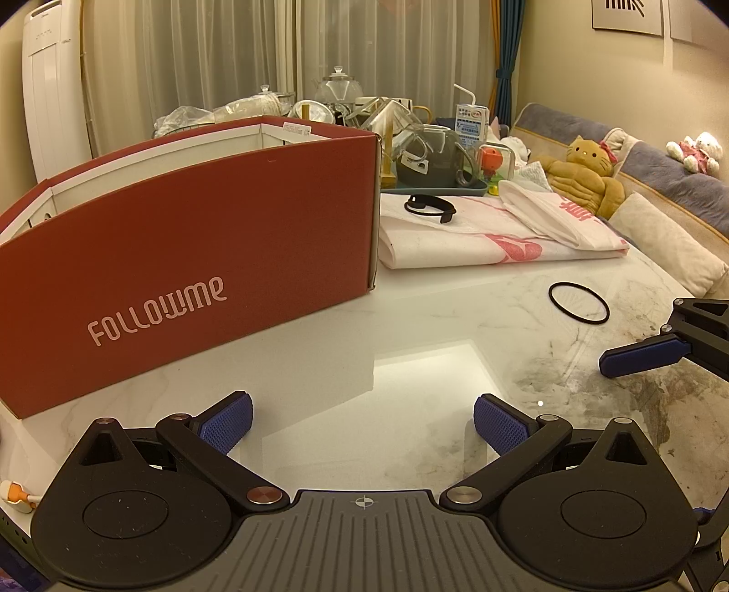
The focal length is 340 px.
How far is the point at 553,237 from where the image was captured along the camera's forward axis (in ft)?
0.971

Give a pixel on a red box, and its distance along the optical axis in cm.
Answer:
[191,255], 15.0 cm

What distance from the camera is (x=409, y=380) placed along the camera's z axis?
17.3 cm

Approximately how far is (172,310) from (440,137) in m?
0.382

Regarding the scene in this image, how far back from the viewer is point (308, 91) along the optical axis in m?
1.671

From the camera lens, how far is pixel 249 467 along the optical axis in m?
0.131

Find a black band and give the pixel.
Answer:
(430, 207)

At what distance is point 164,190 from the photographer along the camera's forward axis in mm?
126

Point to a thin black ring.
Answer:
[578, 302]

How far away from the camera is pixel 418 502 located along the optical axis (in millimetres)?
58

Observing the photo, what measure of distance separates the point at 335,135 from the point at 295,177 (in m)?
0.069

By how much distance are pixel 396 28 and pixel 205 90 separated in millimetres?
1173

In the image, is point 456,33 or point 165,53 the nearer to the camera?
point 165,53

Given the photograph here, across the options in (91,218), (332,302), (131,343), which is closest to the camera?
(91,218)

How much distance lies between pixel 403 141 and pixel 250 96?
1.814 metres

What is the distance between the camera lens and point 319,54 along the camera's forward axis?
153.1 centimetres

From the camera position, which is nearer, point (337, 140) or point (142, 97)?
point (337, 140)

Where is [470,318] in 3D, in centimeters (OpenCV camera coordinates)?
(6.8, 0.3, 21.2)

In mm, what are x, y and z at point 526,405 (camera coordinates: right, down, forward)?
(83, 47, 157)

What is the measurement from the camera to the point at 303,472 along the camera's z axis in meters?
0.131

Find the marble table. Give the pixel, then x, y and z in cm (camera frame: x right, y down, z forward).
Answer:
(410, 318), at (2.9, 0.3, 21.1)

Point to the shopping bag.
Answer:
(492,227)
